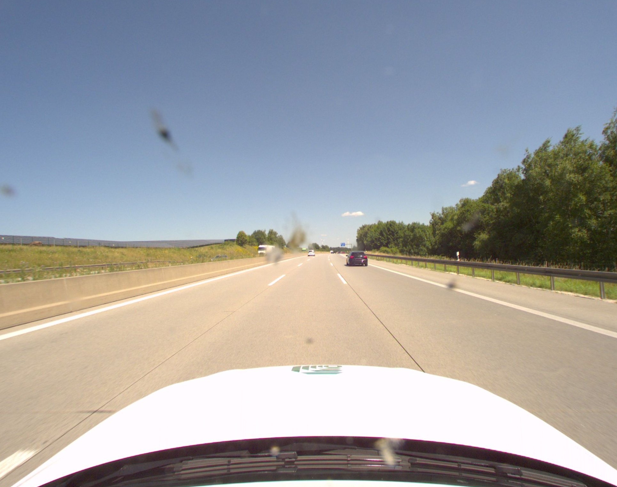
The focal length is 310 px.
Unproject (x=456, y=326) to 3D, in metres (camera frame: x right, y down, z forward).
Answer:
(2.88, 1.60, 5.98)

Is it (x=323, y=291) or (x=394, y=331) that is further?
(x=323, y=291)

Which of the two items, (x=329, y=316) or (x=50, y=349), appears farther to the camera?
(x=329, y=316)

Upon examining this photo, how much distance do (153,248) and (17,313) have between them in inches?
2439

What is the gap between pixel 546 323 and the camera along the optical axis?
6044mm

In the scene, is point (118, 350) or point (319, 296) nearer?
point (118, 350)

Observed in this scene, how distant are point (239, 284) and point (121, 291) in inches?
201

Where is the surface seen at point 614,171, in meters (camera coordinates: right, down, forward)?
(22.22, -5.14, 22.27)

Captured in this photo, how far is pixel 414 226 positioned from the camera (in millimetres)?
51171

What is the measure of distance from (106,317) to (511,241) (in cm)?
4056

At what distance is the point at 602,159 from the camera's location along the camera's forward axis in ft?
82.5

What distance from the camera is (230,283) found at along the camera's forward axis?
14.8 meters

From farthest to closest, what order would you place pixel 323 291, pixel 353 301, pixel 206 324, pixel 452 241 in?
pixel 452 241, pixel 323 291, pixel 353 301, pixel 206 324

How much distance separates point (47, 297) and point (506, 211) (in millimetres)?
44263

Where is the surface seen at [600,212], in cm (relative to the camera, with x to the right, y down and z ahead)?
(2415, -252, 2532)

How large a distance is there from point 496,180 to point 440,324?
4228 cm

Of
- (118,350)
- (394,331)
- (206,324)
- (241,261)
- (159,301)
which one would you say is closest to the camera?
(118,350)

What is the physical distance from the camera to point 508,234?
3601cm

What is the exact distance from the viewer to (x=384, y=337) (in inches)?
208

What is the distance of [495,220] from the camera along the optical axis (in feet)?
128

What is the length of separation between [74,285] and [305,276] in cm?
1193

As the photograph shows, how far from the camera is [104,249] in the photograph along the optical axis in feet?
173

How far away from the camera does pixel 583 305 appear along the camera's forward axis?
795cm
